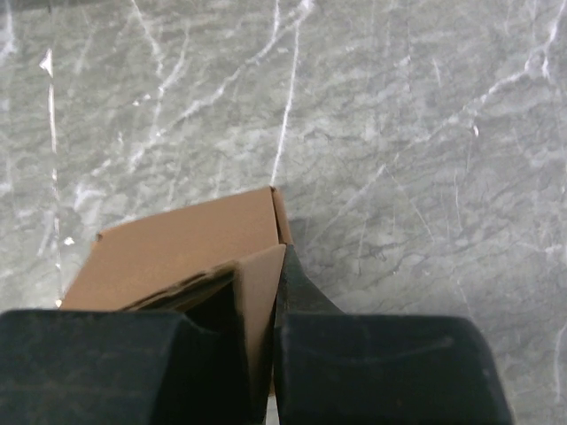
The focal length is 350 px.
Quick check: how far is point column 122, row 179 from point column 423, row 79? I need it in millimetres. Roughly is fine. Return JSON.
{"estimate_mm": 260}
Along the viewing direction, how far away is point column 549, row 241? I need it in millimetres. Roughly is fine. Return JSON.
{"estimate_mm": 258}
Judging from the image, how far is point column 151, row 150 from point column 503, row 81? I need it in millimetres. Roughly is fine. Return JSON.
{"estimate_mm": 299}
